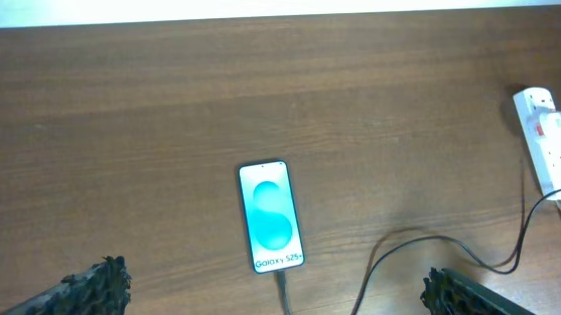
Hey, how wide's the phone?
=> 2.9 inches
How long is the phone in reality?
=> 6.2 inches
I'd like the distance from the camera to the phone.
=> 19.6 inches
